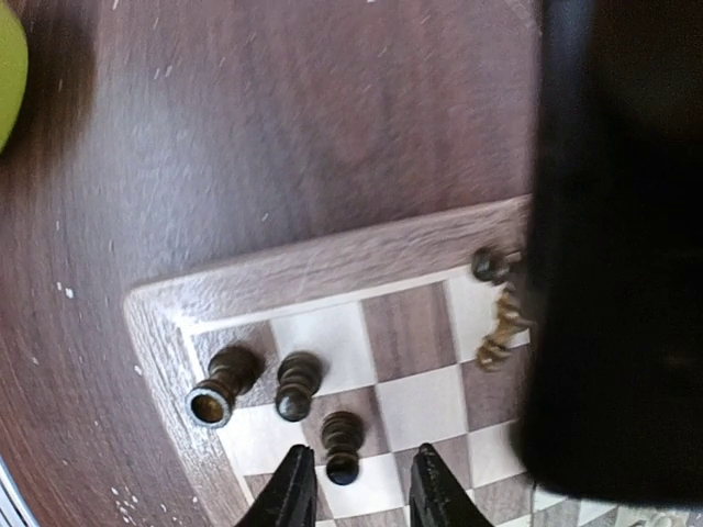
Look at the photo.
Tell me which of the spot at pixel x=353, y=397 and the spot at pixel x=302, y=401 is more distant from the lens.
the spot at pixel x=353, y=397
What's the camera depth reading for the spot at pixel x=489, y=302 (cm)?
about 12.2 cm
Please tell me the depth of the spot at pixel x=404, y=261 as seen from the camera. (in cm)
about 12.0 cm
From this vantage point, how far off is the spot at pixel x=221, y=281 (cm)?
about 11.8 cm
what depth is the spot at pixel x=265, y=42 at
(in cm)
about 13.3 cm
